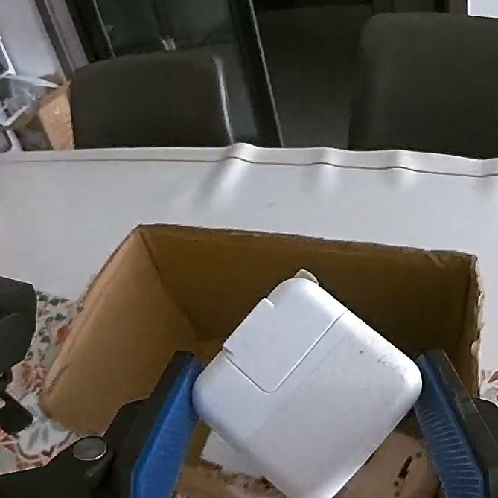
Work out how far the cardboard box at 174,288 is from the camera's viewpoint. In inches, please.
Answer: roughly 14.1 in
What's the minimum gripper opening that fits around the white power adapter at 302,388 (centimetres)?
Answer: roughly 4.3 cm
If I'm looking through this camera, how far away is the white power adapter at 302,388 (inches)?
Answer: roughly 3.9 in
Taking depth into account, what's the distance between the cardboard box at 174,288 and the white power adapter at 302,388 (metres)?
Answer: roughly 0.280 m
